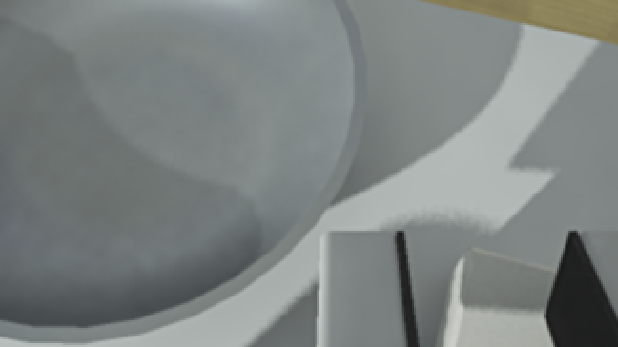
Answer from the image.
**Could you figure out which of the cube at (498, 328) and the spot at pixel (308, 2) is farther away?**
spot at pixel (308, 2)

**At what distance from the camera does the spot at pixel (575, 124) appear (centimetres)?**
16.1

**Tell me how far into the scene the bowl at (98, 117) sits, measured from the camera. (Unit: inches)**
6.4

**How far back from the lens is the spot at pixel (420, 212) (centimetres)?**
15.2

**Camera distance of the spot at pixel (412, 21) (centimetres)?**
17.7

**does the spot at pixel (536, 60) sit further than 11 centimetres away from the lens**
Yes.

